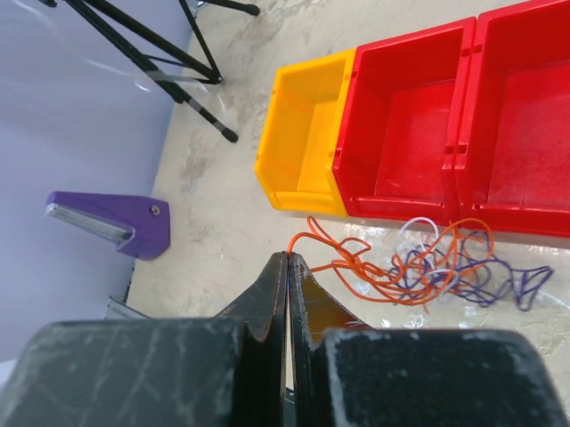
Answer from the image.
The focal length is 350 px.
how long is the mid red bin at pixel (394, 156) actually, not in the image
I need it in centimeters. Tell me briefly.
I'd say 18.0 centimetres.
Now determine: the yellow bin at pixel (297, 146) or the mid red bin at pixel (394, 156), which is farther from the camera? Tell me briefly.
That would be the yellow bin.
